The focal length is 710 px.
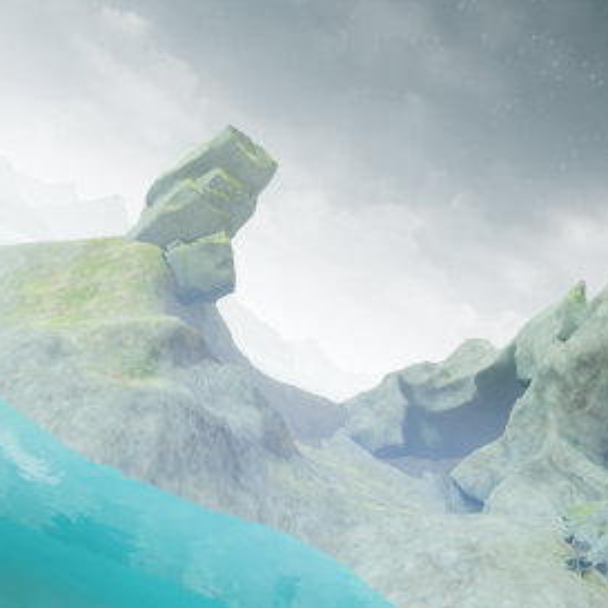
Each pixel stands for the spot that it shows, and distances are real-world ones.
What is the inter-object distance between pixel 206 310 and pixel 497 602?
3927 centimetres

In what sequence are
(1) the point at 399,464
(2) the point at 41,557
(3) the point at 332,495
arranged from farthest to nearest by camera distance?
1. (1) the point at 399,464
2. (3) the point at 332,495
3. (2) the point at 41,557

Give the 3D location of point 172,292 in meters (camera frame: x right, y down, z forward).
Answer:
(-11.88, -0.68, 64.24)

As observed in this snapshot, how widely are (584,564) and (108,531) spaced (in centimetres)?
2818

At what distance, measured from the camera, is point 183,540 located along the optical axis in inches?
1381

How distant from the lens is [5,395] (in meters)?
39.7

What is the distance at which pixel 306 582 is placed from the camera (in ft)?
131

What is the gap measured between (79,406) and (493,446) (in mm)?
33809

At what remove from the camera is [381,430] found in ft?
227

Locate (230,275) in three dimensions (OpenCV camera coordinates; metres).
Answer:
(-7.06, -2.22, 67.76)

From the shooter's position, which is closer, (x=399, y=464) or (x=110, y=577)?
(x=110, y=577)

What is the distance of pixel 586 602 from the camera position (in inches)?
1578

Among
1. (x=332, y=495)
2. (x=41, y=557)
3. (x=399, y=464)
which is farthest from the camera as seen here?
(x=399, y=464)

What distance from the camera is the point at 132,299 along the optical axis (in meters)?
57.8

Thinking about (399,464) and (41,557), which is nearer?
(41,557)

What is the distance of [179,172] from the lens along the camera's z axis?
7174 cm

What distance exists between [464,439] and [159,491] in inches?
1715

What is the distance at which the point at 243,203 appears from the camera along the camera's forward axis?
72431 mm

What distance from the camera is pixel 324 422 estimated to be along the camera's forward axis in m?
72.7

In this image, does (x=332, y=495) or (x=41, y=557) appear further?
(x=332, y=495)

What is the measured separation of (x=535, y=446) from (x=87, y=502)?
35517 millimetres

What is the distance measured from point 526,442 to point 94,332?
1319 inches

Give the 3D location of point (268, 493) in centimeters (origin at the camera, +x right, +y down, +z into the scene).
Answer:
(-225, 1214, 4426)
